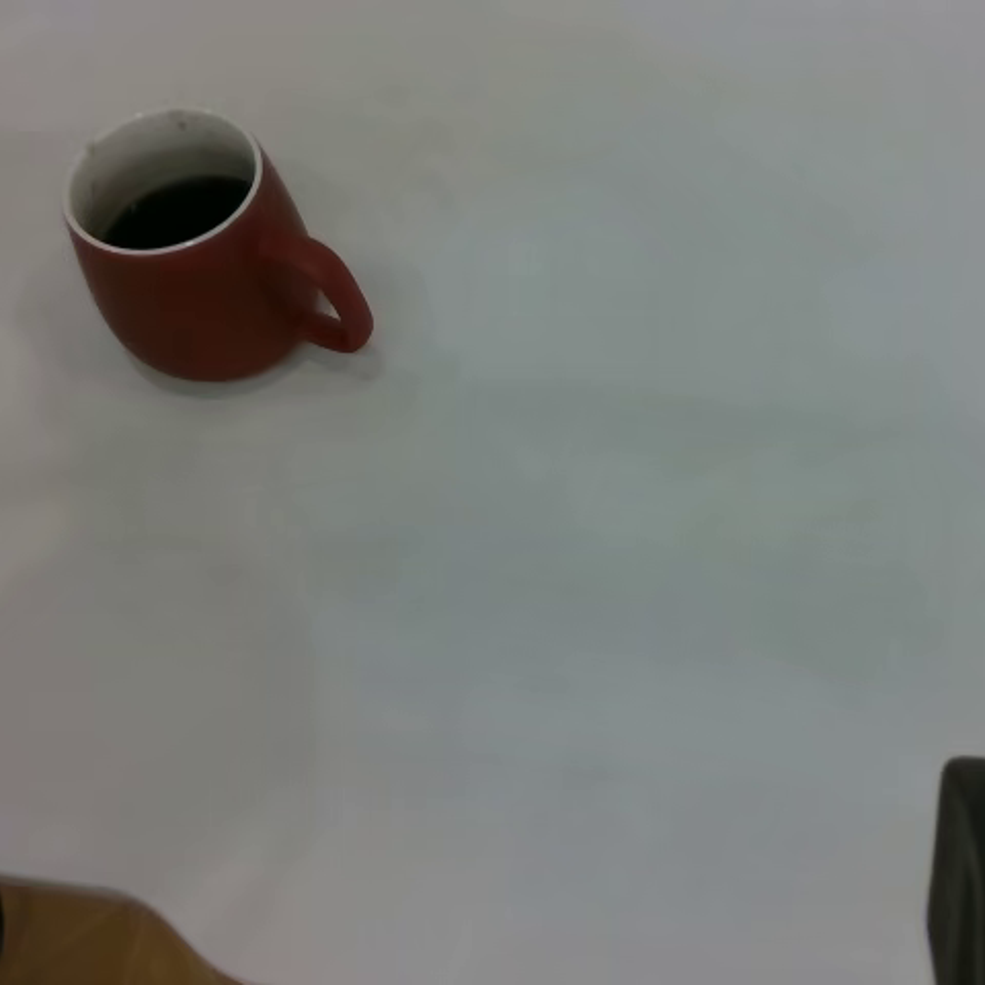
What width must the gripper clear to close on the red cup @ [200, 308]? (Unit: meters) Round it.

About 0.10 meters across.

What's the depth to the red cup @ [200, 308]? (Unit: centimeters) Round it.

It's about 52 centimeters away.

